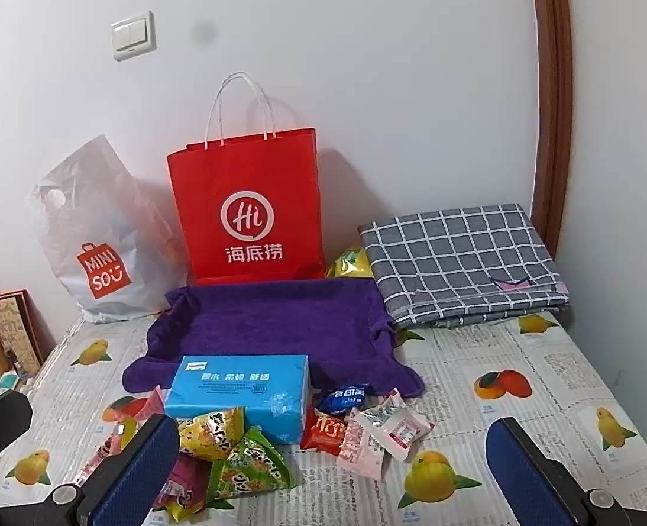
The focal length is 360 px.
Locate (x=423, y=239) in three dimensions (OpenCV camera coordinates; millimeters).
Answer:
(176, -44, 631)

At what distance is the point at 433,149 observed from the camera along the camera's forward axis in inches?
25.75

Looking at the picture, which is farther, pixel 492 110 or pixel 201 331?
pixel 492 110

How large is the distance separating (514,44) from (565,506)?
0.78 metres

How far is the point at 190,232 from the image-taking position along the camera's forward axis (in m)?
0.57

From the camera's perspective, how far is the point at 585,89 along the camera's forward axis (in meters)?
0.50

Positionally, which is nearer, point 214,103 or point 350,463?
point 350,463

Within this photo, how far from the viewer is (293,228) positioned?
0.57 metres

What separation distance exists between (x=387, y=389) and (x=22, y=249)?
2.957ft

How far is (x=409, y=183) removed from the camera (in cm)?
68.1

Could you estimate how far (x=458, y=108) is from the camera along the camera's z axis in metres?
0.62

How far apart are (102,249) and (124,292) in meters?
0.09

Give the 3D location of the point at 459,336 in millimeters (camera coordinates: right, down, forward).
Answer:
(200, 104, 501)

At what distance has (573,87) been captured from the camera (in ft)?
1.74

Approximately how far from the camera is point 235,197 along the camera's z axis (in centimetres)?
54.3

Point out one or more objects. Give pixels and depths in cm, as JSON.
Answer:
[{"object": "table", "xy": [532, 384], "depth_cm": 39.6}]

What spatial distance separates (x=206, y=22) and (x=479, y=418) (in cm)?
75.0

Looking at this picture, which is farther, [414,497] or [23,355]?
[23,355]
